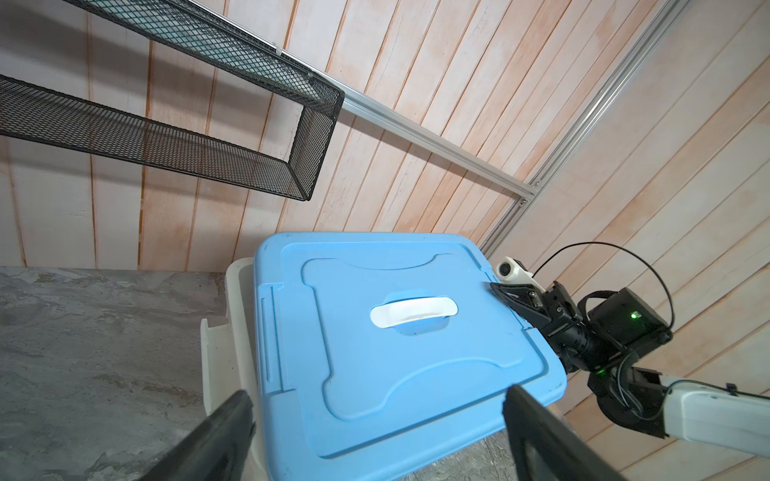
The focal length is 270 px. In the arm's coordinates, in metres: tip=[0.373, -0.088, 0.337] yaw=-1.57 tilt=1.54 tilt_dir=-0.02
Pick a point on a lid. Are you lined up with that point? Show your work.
Lid: pixel (394, 348)
Where the gripper would land if lowered vertically: below the picture
Gap right in the picture ≈ 0.067 m
Gap up in the picture ≈ 0.132 m
Picture right, in the arm's axes = (cos(yaw), sin(yaw)) = (cos(-1.57), sin(-1.57)) = (0.001, -1.000)
Picture up, in the arm's axes = (-sin(yaw), cos(yaw)) = (1.000, 0.001)
Move = gap right × picture right + gap up × picture up = 0.067 × (0.001, -1.000) + 0.132 × (1.000, 0.001) = (0.132, -0.067) m
Target = tip + move = (0.373, -0.088) + (0.132, -0.067) = (0.505, -0.155) m
Length of the move = √(0.132² + (-0.067)²) = 0.148 m
Lined up (within 0.02 m)? 0.148 ≥ 0.02, so no
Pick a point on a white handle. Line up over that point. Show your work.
White handle: pixel (397, 313)
Where the gripper would land if lowered vertically: below the picture
Gap right in the picture ≈ 0.068 m
Gap up in the picture ≈ 0.170 m
Picture right, in the arm's axes = (cos(yaw), sin(yaw)) = (cos(-1.57), sin(-1.57)) = (0.001, -1.000)
Picture up, in the arm's axes = (-sin(yaw), cos(yaw)) = (1.000, 0.001)
Move = gap right × picture right + gap up × picture up = 0.068 × (0.001, -1.000) + 0.170 × (1.000, 0.001) = (0.170, -0.068) m
Target = tip + move = (0.373, -0.088) + (0.170, -0.068) = (0.543, -0.156) m
Length of the move = √(0.170² + (-0.068)²) = 0.183 m
Lined up before the move (within 0.02 m)? 0.183 ≥ 0.02, so no
